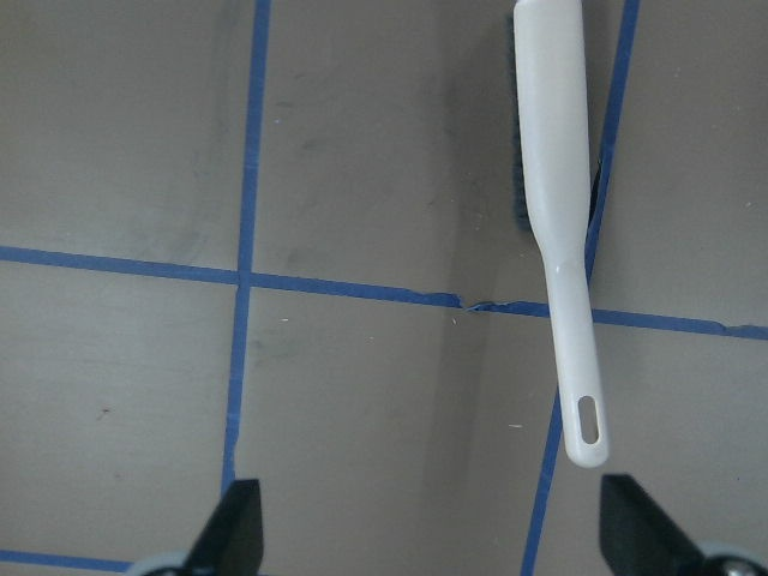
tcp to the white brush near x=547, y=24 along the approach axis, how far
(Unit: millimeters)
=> 166 mm from the fingertips.
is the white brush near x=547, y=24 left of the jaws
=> Nope
